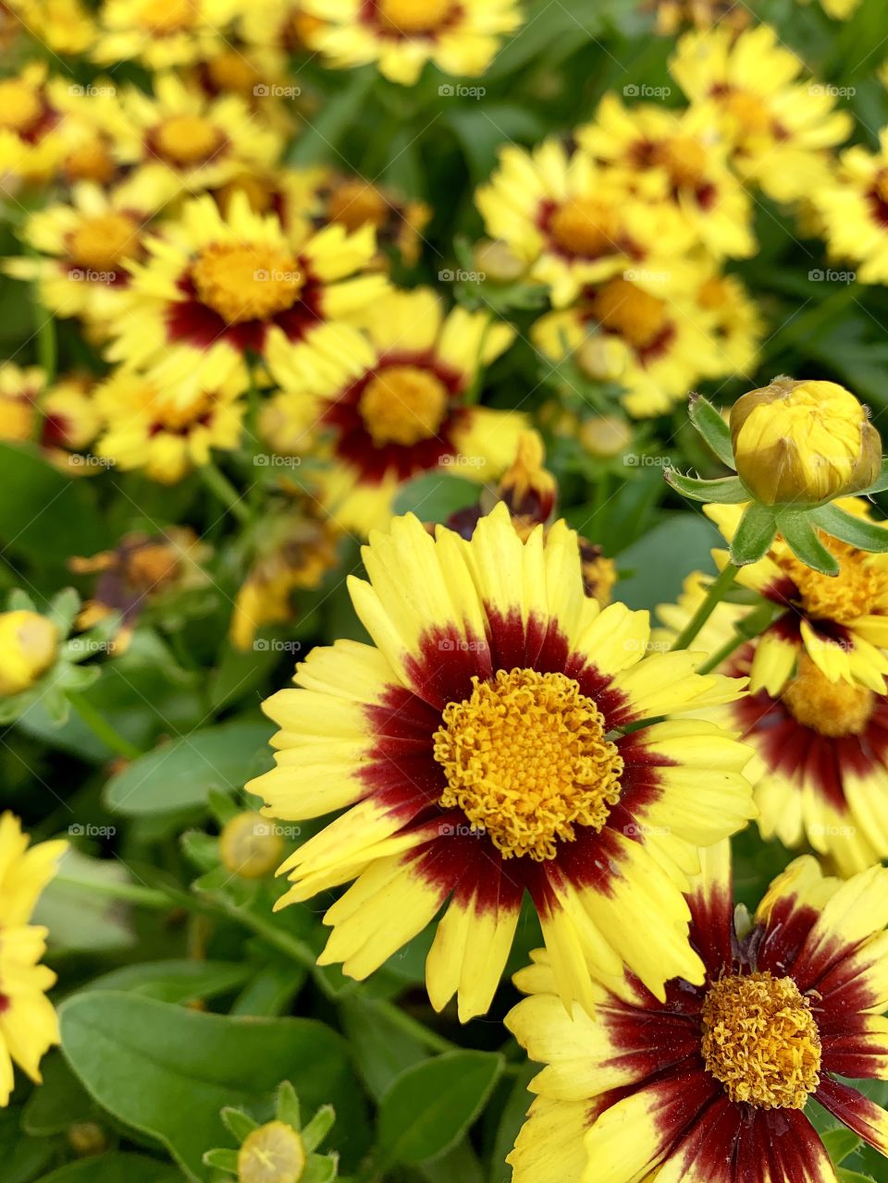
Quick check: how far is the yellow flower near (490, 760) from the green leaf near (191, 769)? About 6.1 centimeters
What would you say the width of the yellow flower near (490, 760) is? About 4.8 centimeters
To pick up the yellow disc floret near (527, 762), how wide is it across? About 1.8 centimeters
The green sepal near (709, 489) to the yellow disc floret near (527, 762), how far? About 3.2 centimeters
